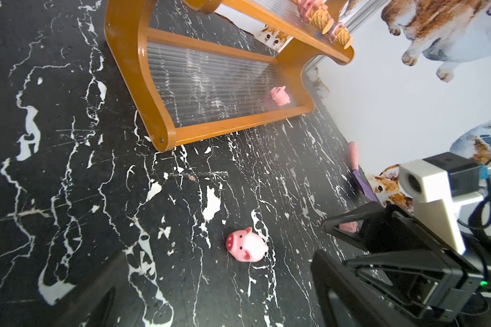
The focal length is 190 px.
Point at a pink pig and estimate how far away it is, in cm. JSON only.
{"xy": [247, 246], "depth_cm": 21.4}
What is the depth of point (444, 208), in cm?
17.5
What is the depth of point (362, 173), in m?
0.639
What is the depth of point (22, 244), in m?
0.135
